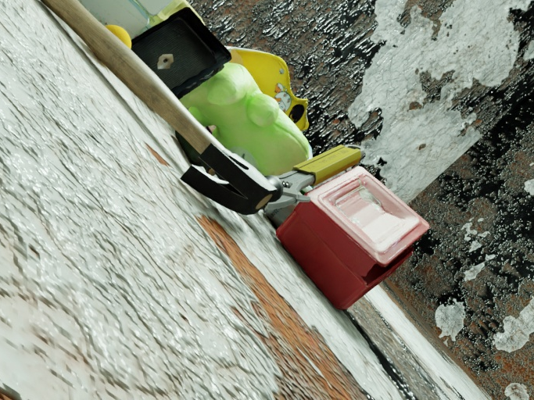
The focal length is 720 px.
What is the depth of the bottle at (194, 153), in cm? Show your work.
Opposite edges: (175, 134), (214, 174)
Real span: about 5.8 cm
Span in pixels = sqrt((214 - 175)^2 + (174 - 134)^2) = 56 px
Depth = focal length * real span / span in pixels = 720 * 5.8 / 56 = 74.6 cm
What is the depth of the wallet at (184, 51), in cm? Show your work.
Opposite edges: (155, 25), (206, 81)
Real span: about 8.7 cm
Span in pixels = sqrt((206 - 155)^2 + (81 - 25)^2) = 76 px
Depth = focal length * real span / span in pixels = 720 * 8.7 / 76 = 82.4 cm
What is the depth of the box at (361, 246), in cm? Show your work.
Opposite edges: (305, 272), (395, 194)
Real span: about 14.4 cm
Span in pixels = sqrt((395 - 305)^2 + (272 - 194)^2) = 119 px
Depth = focal length * real span / span in pixels = 720 * 14.4 / 119 = 87.1 cm
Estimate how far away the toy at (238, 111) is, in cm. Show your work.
Opposite edges: (208, 79), (291, 169)
Real span: about 15.7 cm
Span in pixels = sqrt((291 - 208)^2 + (169 - 79)^2) = 122 px
Depth = focal length * real span / span in pixels = 720 * 15.7 / 122 = 92.7 cm
